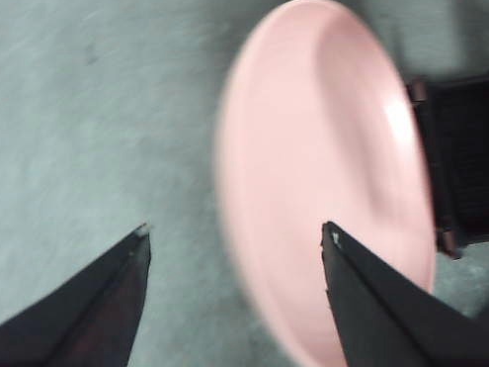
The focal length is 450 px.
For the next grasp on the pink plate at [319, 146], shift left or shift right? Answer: right
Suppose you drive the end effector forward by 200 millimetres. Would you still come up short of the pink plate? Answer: no
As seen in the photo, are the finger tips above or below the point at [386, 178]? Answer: below
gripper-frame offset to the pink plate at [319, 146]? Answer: right by 49 millimetres, down by 34 millimetres, forward by 148 millimetres
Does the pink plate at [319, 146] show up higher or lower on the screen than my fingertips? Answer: higher
